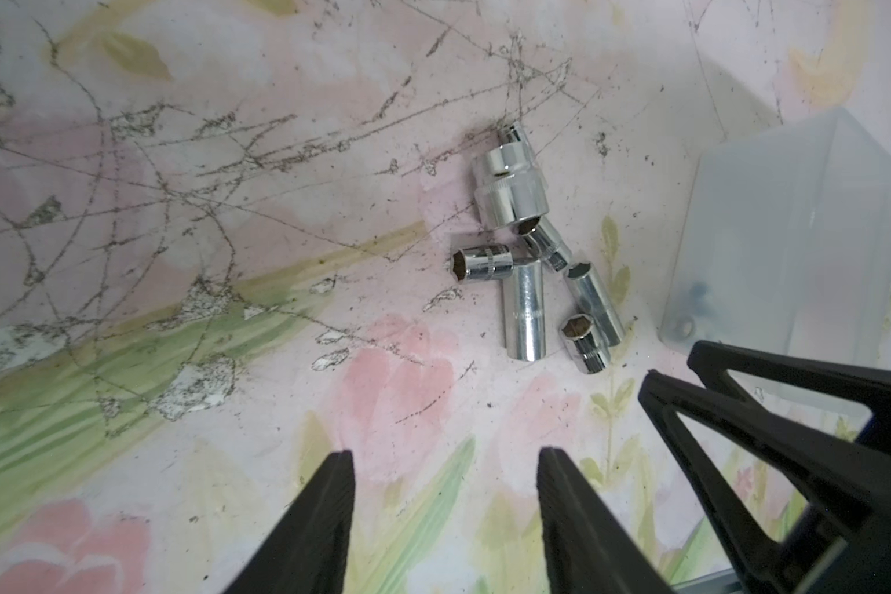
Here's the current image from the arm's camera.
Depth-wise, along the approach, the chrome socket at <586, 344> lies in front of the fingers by 4.1 inches.
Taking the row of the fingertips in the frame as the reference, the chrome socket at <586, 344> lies above it.
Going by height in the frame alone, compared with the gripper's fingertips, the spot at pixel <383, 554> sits lower.
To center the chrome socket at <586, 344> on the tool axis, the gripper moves 3.0 inches right and 1.9 inches down.
